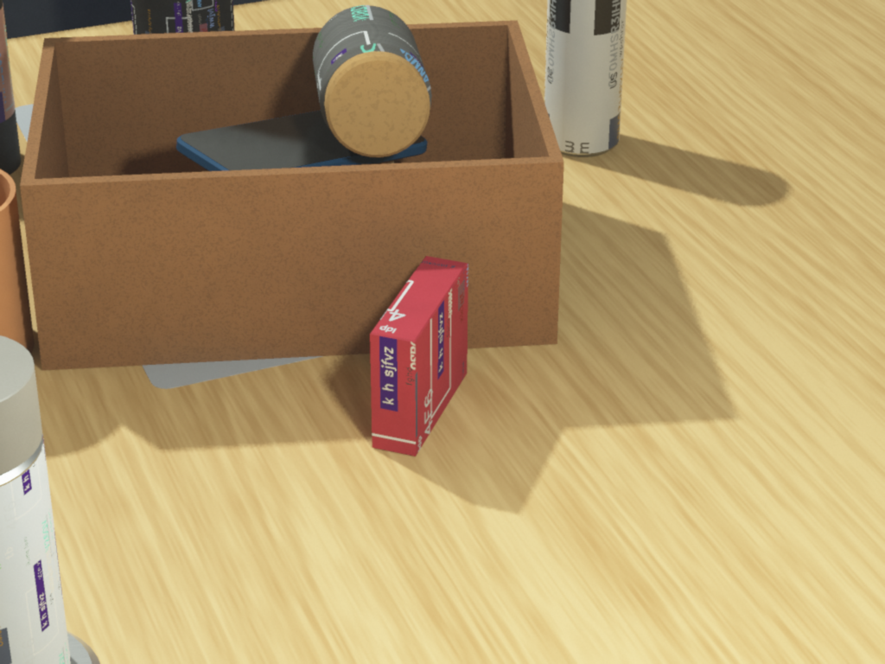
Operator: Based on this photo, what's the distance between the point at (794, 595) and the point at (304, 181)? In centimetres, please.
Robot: About 35.1 centimeters.
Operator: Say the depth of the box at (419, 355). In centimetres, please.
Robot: The box at (419, 355) sits about 108.0 centimeters away.
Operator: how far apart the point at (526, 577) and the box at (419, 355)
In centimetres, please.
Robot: About 13.7 centimeters apart.
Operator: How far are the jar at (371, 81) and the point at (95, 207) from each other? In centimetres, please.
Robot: Somewhere around 17.4 centimeters.
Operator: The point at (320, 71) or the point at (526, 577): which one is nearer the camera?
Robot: The point at (526, 577) is closest.
